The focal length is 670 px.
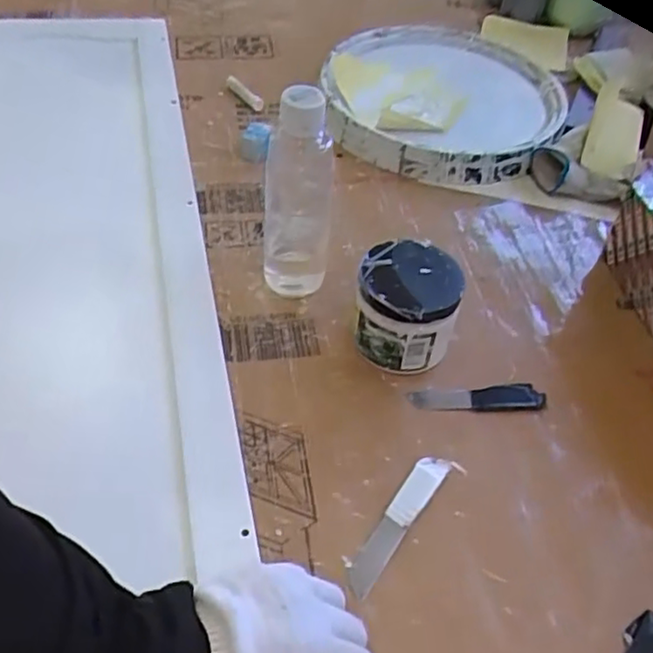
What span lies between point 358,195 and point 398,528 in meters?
0.35

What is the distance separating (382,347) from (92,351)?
634 millimetres

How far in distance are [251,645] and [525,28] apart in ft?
2.54

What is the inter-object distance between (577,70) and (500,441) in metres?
0.57

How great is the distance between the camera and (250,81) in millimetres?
815

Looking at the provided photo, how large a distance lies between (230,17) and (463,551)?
72.3 cm

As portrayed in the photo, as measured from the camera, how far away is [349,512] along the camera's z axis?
458mm

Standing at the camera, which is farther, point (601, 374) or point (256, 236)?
point (256, 236)

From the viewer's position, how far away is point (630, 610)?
41.8cm

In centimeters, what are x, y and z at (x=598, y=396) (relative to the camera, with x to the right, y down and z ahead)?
(21.3, 5.5, 53.0)

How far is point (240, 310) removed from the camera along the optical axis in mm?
577

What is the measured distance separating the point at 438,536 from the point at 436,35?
0.60 m

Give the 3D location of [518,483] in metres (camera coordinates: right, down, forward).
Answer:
(0.136, 0.111, 0.480)

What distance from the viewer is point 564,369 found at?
54.5 centimetres

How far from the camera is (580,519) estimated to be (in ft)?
1.51

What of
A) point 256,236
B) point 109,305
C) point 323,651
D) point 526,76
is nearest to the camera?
point 323,651

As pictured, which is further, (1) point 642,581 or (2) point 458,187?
(2) point 458,187

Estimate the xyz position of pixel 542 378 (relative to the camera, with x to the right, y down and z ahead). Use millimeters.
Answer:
(172, 41, 538)

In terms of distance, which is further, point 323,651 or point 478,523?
point 478,523

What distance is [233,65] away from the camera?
0.79 meters

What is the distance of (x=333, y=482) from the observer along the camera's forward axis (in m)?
0.47

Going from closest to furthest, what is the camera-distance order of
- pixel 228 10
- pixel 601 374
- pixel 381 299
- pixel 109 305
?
pixel 381 299 < pixel 601 374 < pixel 228 10 < pixel 109 305

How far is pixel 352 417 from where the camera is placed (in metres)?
0.51
